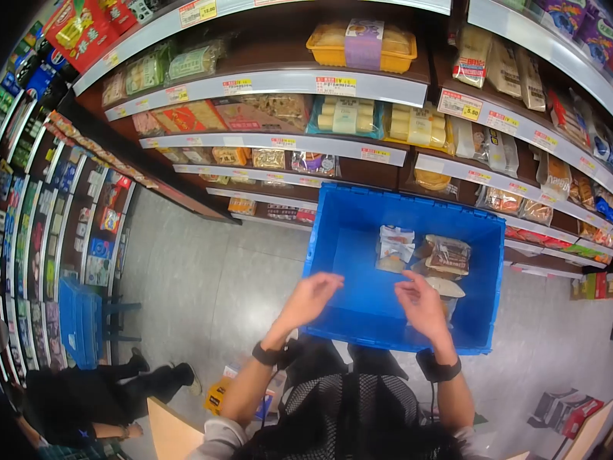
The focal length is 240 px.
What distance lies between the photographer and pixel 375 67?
10.83 inches

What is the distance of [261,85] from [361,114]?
0.738 feet

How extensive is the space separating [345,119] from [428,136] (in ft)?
0.59

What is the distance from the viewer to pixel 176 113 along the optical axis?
1.672ft

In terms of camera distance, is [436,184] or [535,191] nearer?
[535,191]

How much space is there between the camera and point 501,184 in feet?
1.39

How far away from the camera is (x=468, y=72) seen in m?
0.24

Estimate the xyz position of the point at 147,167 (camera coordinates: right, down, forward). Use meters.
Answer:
(-0.762, -0.296, 0.901)

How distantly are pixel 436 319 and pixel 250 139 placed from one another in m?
0.58

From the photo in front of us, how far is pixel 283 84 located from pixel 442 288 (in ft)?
2.60

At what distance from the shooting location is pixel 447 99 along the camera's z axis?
0.888 feet

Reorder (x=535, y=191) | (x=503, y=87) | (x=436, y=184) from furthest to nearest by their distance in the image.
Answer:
(x=436, y=184), (x=535, y=191), (x=503, y=87)

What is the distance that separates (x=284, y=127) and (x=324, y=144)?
10.2 centimetres

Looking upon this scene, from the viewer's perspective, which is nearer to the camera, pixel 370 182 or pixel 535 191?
pixel 535 191

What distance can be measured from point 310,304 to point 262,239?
1.18 metres

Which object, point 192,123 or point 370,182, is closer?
point 192,123

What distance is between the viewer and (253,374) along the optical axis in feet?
1.14

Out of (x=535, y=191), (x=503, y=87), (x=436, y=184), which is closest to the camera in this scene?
(x=503, y=87)

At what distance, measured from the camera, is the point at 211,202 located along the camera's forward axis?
136.1 cm

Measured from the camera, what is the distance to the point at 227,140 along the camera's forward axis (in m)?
0.58

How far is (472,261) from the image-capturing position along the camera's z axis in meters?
0.70

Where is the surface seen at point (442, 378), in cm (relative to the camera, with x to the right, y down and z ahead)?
(23.5, 26.4, 30.2)

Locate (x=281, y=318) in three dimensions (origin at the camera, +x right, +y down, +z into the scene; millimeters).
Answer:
(-43, 148, 374)
